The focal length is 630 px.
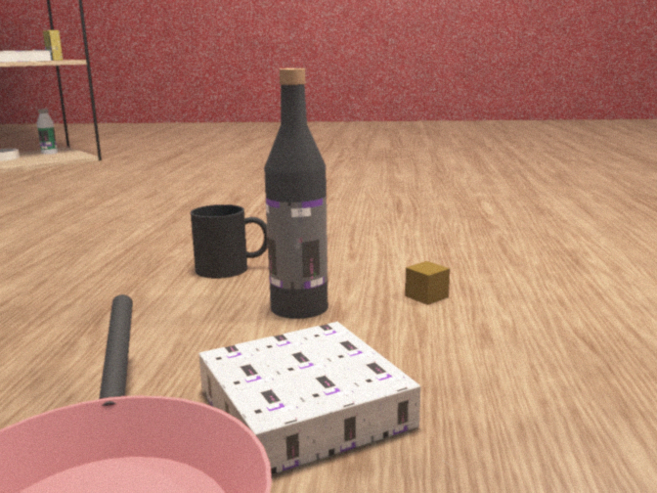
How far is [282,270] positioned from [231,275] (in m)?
0.185

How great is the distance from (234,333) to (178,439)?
0.243 m

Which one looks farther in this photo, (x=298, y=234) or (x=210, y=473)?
(x=298, y=234)

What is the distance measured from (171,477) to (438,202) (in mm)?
987

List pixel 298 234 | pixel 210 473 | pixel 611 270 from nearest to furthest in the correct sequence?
pixel 210 473 < pixel 298 234 < pixel 611 270

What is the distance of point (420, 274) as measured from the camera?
2.696ft

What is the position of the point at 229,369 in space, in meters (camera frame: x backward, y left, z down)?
(-0.578, 0.092, 0.113)

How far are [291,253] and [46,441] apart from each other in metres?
0.352

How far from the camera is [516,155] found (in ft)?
6.400

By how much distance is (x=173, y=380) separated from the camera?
25.29 inches

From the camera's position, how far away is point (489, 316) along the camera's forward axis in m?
0.787

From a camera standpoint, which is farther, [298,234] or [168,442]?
[298,234]

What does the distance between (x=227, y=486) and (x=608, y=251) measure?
0.786 metres

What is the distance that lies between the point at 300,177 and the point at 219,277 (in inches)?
10.51

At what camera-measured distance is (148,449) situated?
51.6 cm

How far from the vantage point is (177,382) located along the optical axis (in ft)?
2.094

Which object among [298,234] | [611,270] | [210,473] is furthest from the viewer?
[611,270]

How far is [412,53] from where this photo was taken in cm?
282.0

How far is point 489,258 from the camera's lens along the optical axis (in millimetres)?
1002

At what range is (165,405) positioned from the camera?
0.523 meters

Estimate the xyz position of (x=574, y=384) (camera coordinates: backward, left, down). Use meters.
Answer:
(-0.626, -0.244, 0.137)

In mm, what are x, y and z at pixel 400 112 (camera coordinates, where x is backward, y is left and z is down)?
(-2902, -331, -620)
